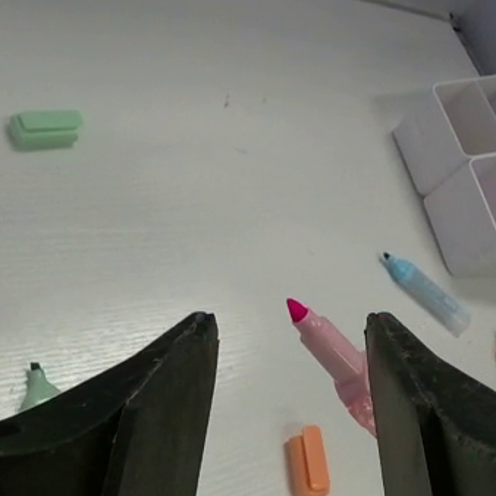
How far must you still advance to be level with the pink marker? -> 6 mm.
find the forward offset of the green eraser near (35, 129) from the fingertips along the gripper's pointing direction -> 224 mm.
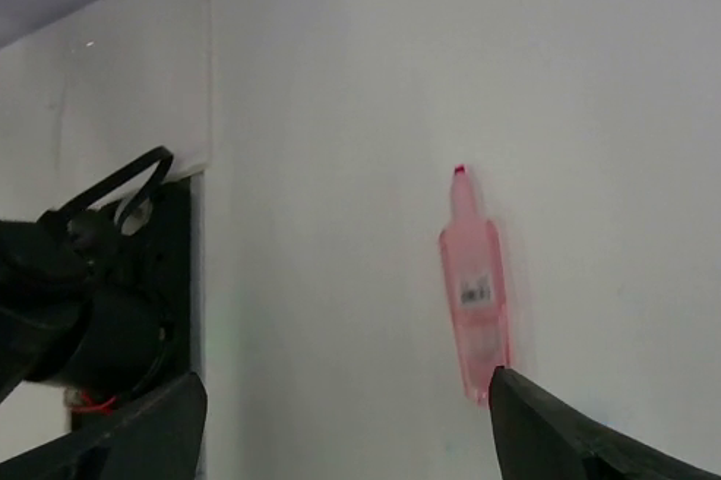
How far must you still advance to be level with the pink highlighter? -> 113 mm.
